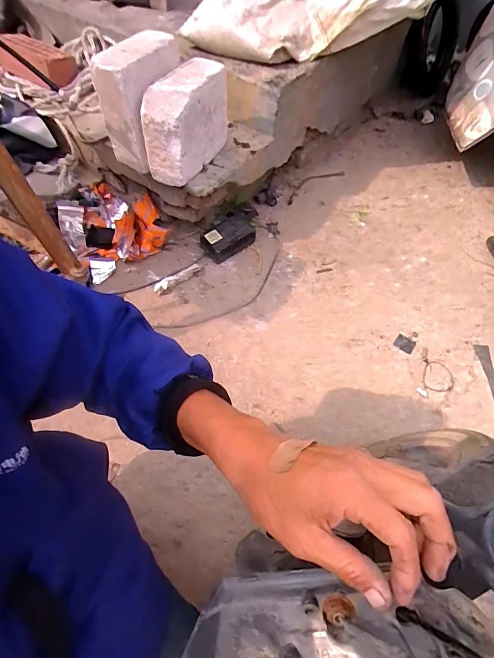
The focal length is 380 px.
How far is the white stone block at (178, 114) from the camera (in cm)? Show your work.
Edge pixels: (184, 62), (184, 186)
Physical size ≈ 28.6 cm
Size in the image = 186 - 62 = 124 px
Distance = focal length * physical size / size in the image = 380 * 28.6 / 124 = 87.6 cm
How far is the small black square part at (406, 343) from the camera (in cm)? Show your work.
Edge pixels: (395, 339), (414, 349)
Physical size ≈ 5.6 cm
Size in the image = sqrt((414 - 395)^2 + (349 - 339)^2) = 21 px
Distance = focal length * physical size / size in the image = 380 * 5.6 / 21 = 101.3 cm
